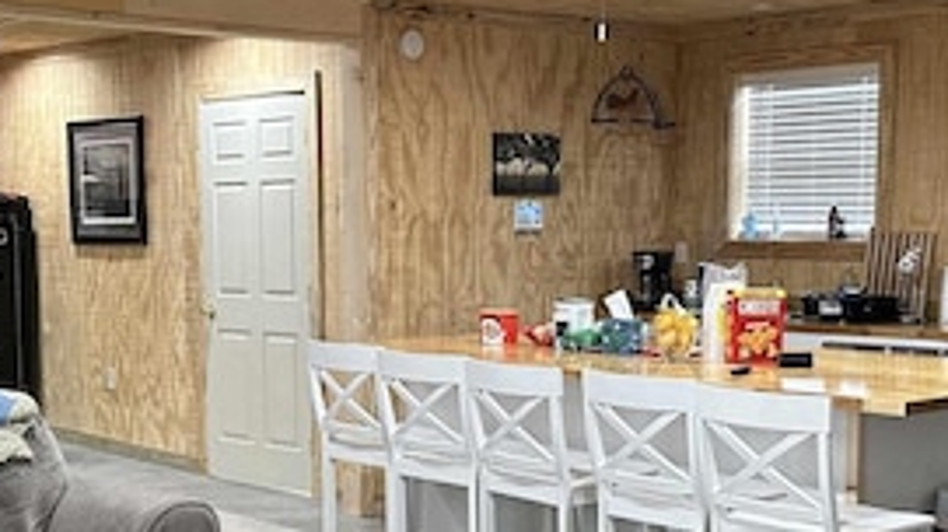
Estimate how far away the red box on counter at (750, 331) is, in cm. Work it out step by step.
Edge pixels: (754, 286), (754, 367)
True size ≈ 26.5 cm
Apparent size = 367 - 286 = 81 px
Focal length ≈ 1580 px
Depth = focal length · true size / apparent size = 1580 · 26.5 / 81 = 516.9 cm
